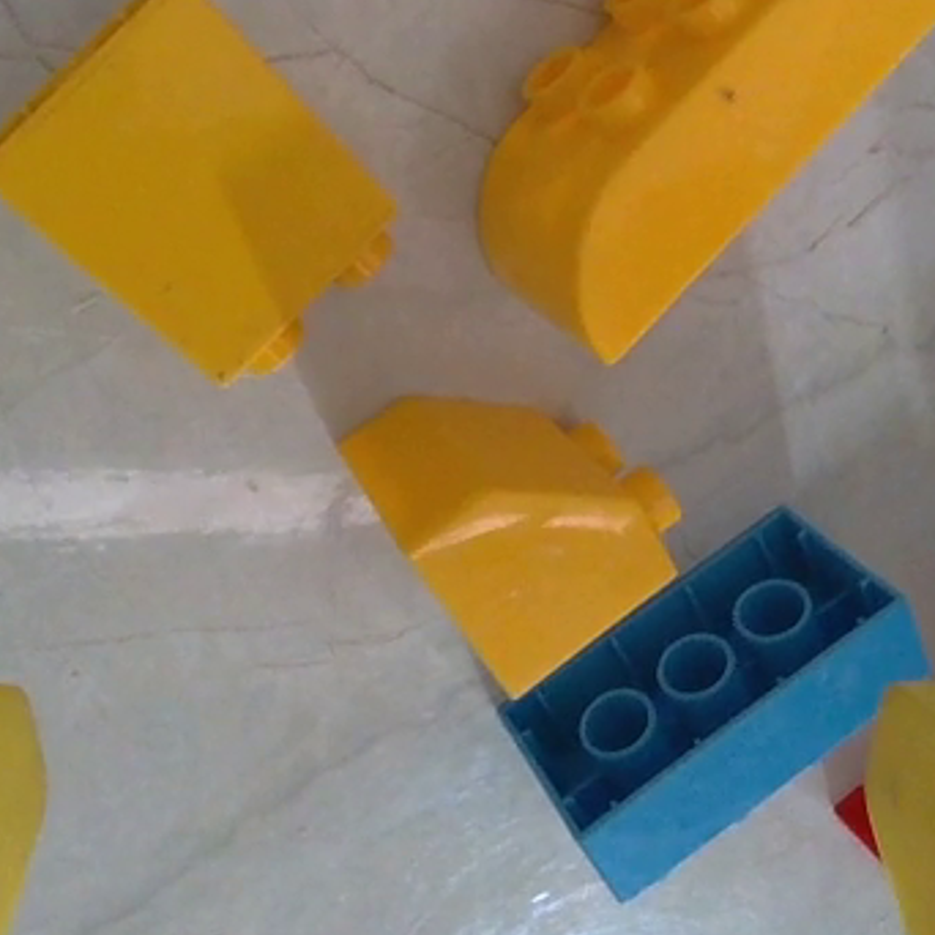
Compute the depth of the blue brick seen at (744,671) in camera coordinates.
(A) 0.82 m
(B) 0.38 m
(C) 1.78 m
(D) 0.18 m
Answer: (D)
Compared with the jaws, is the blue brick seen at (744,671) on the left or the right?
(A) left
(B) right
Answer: (B)
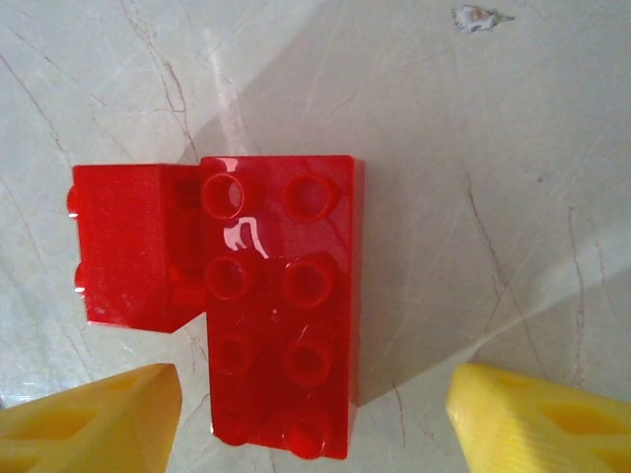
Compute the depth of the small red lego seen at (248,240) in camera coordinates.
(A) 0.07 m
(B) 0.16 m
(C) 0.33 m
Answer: (A)
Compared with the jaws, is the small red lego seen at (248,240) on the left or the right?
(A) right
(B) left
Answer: (B)
